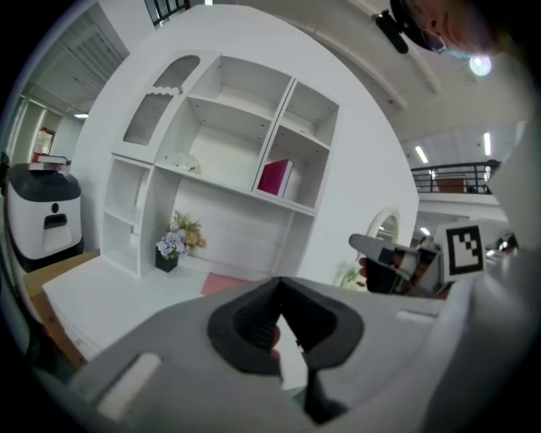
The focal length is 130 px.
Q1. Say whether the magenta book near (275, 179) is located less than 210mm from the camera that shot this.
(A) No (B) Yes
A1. A

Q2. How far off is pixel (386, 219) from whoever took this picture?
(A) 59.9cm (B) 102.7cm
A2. B

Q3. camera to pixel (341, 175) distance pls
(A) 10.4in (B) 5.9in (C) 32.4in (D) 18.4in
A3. C

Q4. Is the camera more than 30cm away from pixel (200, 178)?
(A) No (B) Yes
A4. B

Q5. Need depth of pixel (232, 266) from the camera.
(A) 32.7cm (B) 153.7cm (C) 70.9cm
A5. C

